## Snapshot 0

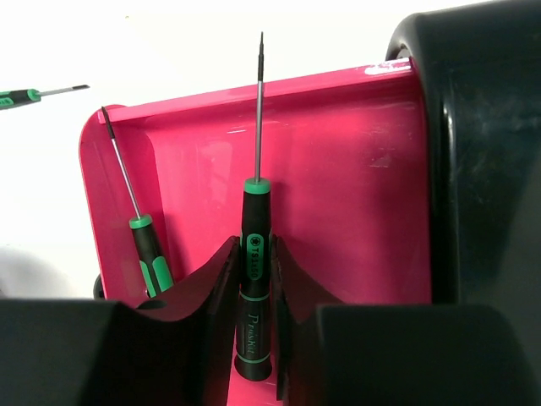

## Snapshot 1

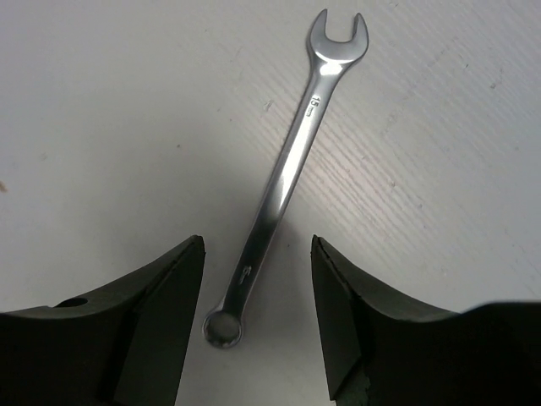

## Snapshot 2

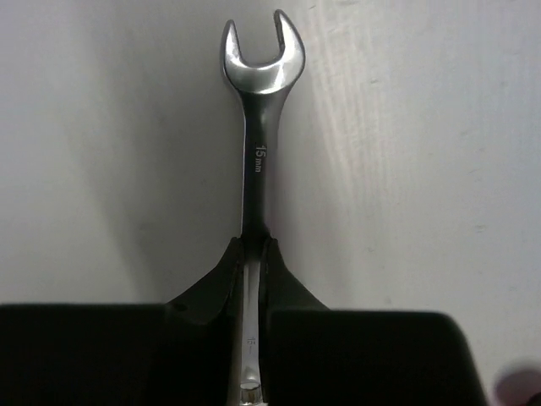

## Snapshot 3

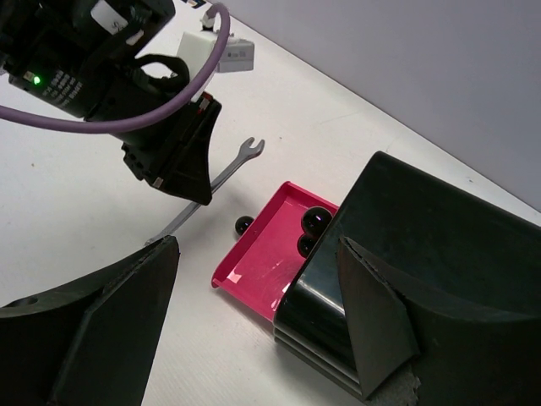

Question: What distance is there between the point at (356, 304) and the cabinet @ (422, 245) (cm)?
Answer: ~17.3 centimeters

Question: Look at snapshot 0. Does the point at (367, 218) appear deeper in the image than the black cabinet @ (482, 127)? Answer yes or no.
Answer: yes

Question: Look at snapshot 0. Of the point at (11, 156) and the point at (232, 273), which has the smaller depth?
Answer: the point at (232, 273)

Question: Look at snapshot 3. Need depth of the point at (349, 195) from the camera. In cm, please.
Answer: ~29.1 centimeters

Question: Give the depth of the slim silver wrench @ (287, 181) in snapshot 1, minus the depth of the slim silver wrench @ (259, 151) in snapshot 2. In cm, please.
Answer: 4.7 centimeters

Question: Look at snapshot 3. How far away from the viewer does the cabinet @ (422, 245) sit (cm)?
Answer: ~26.5 centimeters

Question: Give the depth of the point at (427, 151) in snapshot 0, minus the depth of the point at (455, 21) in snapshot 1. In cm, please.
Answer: -8.6 centimeters

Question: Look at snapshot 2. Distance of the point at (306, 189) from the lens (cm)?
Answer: ~14.1 centimeters

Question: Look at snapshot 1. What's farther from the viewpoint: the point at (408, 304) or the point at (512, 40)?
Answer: the point at (512, 40)

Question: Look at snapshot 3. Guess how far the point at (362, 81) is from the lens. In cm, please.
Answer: ~56.7 centimeters

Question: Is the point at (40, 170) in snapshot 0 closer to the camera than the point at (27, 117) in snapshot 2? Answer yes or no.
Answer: no

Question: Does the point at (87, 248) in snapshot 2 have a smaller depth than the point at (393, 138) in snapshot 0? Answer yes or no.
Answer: no

